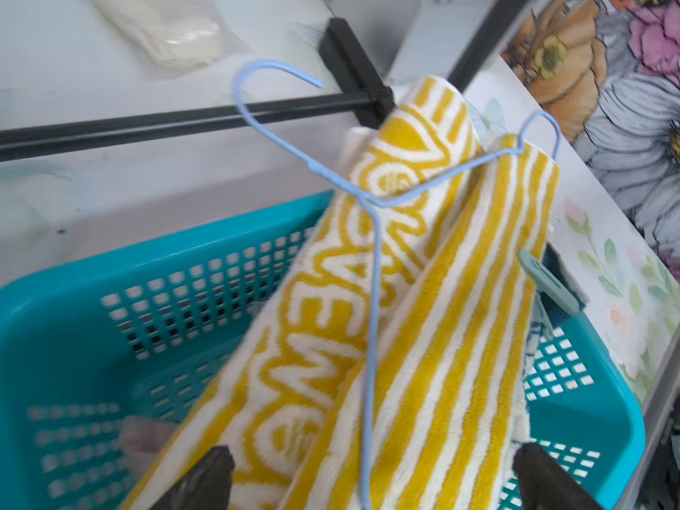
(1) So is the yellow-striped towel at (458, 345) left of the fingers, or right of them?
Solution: Right.
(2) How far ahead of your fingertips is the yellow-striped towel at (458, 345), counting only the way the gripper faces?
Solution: 8.1 cm.
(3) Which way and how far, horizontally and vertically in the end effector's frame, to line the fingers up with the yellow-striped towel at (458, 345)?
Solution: Right 4.1 cm, then down 2.5 cm.
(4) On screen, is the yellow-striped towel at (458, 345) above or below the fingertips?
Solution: Above.
